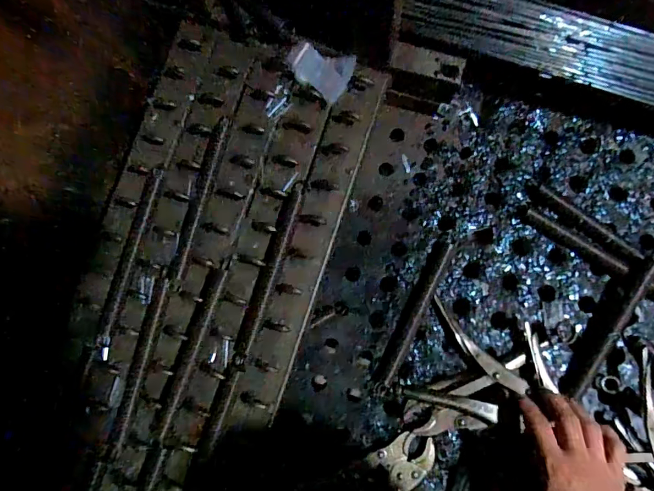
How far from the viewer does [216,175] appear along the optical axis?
54.6 cm

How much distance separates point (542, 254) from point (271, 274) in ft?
1.156

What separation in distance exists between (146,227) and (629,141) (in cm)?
63.0

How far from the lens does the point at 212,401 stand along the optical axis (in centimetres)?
50.6

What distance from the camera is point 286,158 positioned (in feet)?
1.776

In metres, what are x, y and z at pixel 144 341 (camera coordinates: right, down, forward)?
(-0.218, 0.115, 0.524)

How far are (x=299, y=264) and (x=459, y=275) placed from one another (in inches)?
8.60

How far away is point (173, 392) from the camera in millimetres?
510

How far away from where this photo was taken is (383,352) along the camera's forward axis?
57.7 cm

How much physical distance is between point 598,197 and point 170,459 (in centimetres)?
61.9

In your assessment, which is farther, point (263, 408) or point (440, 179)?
point (440, 179)

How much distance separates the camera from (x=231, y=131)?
0.555m

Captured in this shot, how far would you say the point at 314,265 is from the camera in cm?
52.3

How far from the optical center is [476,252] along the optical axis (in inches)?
22.97

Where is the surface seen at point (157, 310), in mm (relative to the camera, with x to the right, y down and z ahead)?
(-204, 78, 528)

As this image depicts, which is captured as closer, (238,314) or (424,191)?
(238,314)

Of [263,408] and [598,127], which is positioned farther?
[598,127]

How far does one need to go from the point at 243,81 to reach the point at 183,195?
6.44 inches

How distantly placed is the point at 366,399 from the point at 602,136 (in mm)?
465

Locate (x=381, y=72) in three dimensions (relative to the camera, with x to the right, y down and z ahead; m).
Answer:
(0.066, -0.209, 0.531)

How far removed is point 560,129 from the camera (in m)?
0.588
